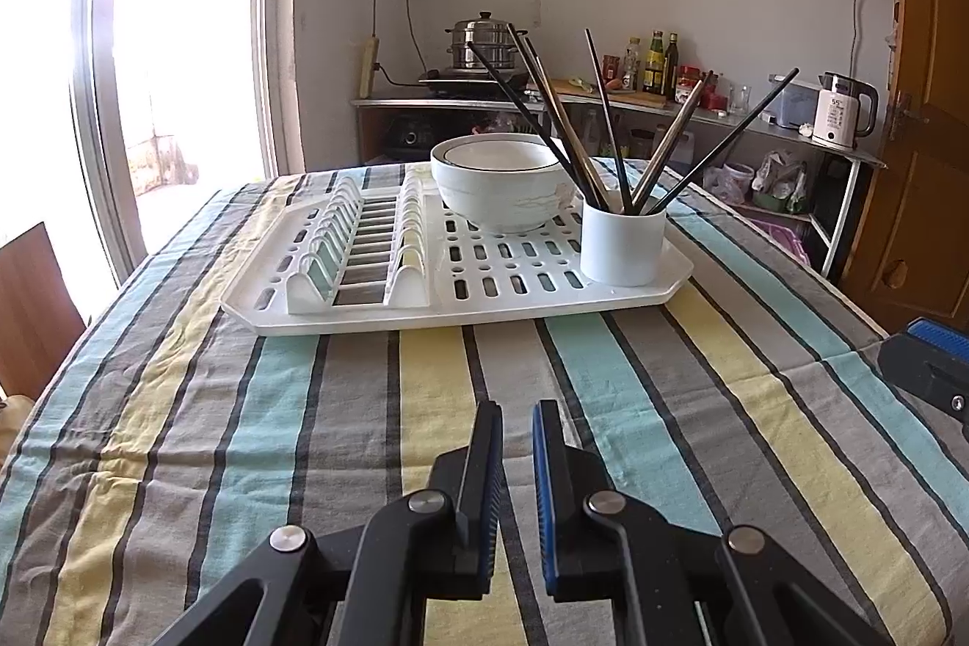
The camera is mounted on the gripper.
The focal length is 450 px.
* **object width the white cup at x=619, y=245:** 6.4 centimeters.
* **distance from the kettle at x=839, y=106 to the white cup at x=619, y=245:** 124.5 centimeters.
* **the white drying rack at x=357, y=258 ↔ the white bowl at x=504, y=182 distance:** 14.8 centimeters.
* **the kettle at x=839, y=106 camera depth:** 102.4 centimeters.
